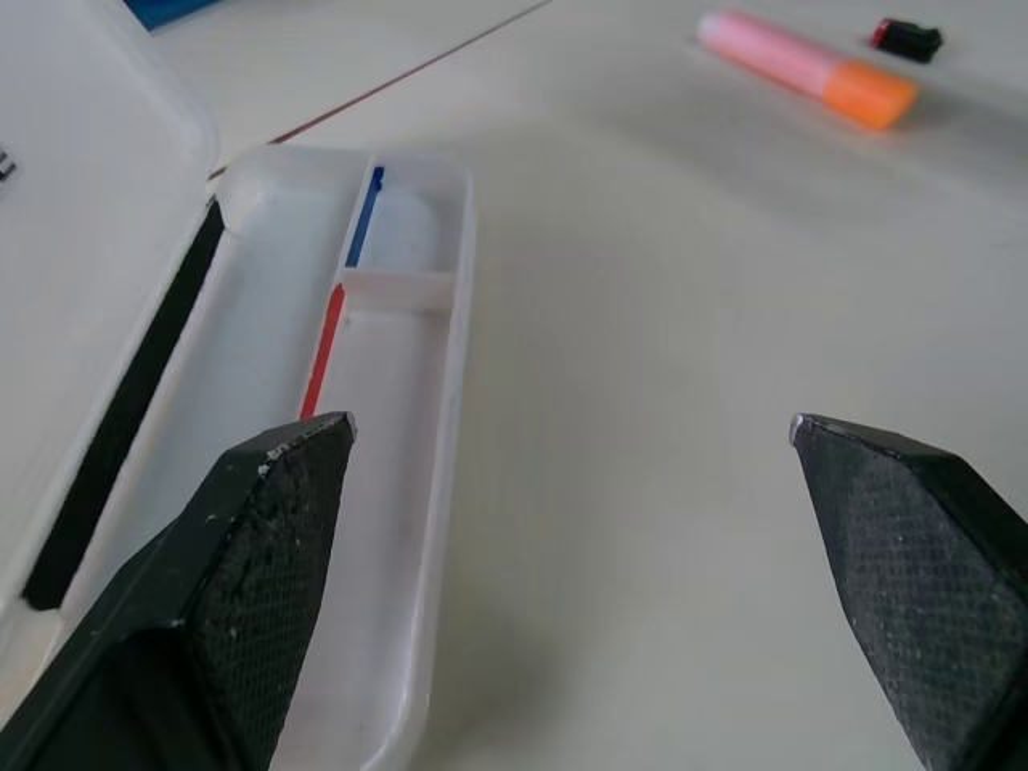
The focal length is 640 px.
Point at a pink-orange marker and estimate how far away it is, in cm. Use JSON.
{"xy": [858, 89], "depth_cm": 29.7}
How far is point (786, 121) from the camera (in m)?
0.31
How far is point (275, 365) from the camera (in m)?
0.19
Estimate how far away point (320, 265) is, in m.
0.22
